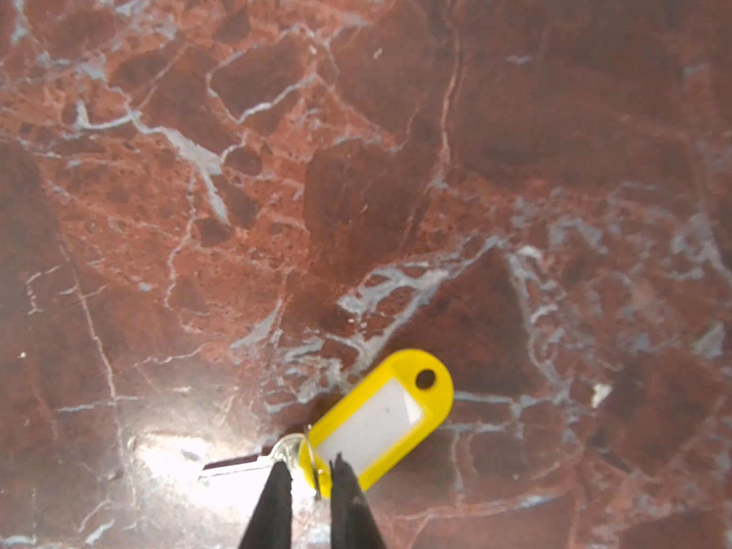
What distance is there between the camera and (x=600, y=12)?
0.328 feet

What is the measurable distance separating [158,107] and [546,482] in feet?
0.478

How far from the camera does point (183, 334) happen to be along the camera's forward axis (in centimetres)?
10.1

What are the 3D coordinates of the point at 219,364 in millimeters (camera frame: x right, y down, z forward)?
(-43, 25, 102)

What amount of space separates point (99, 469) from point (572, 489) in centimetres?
13.9

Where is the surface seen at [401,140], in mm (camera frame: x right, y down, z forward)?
(8, -33, 100)

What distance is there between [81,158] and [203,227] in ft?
0.132

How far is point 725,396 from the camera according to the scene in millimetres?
113

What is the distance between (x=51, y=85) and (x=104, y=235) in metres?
0.042

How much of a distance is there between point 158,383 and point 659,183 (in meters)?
0.144

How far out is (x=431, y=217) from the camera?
10.2cm

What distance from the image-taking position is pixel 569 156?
0.339 feet

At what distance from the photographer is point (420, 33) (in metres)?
0.097

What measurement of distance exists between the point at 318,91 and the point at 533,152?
0.190 ft

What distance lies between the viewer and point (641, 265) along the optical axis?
0.354 feet

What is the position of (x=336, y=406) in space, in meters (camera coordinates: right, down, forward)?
(-0.009, 0.035, 0.104)

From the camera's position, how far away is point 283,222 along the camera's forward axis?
99mm

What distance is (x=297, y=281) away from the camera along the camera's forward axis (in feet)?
0.333
